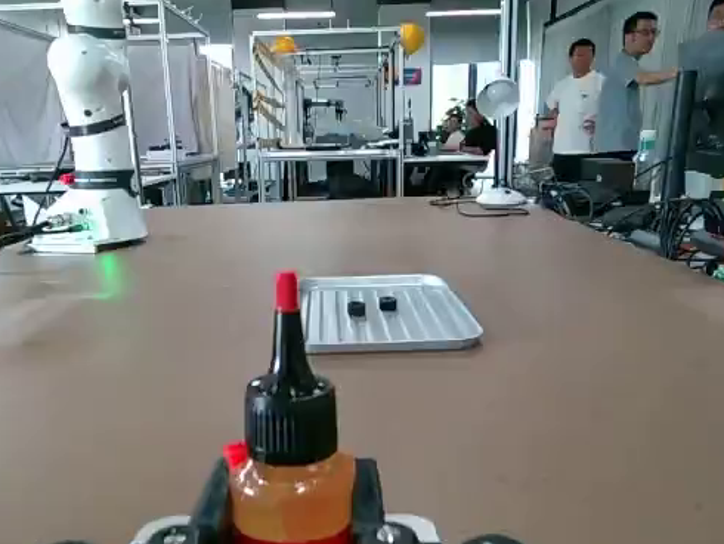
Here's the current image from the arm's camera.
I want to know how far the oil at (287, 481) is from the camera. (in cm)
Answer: Around 12.3 centimeters.
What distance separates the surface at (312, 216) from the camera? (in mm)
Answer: About 1486 millimeters from the camera.
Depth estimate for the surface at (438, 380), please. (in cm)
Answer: The camera is 50.4 centimeters from the surface at (438, 380).
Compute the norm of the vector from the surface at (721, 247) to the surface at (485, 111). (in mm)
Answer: Just about 711 millimeters.
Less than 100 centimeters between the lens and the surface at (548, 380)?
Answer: Yes
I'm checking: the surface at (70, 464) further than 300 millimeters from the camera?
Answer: Yes
